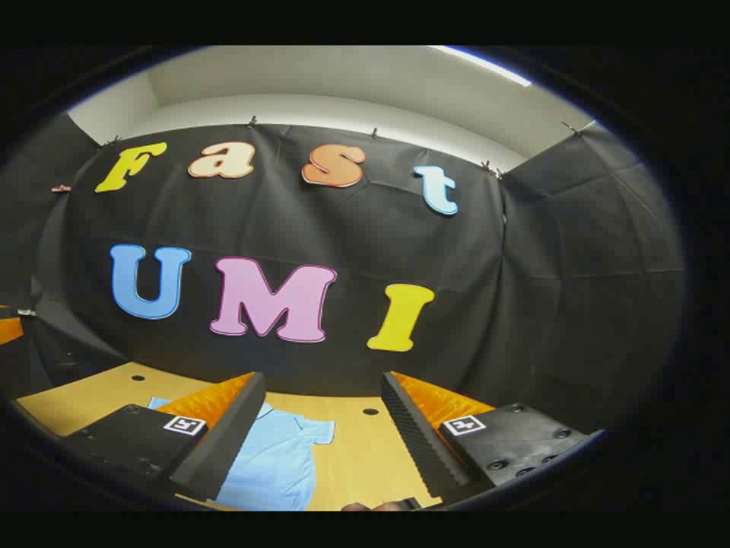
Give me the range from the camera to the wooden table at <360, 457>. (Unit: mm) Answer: about 499 millimetres
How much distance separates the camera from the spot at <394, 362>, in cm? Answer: about 84.3 centimetres
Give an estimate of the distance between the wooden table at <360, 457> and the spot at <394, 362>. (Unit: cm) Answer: about 41.4 centimetres
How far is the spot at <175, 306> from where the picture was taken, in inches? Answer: about 23.6 inches
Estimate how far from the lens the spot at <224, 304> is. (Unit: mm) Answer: about 646 millimetres
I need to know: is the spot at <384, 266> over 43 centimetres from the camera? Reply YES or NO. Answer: YES
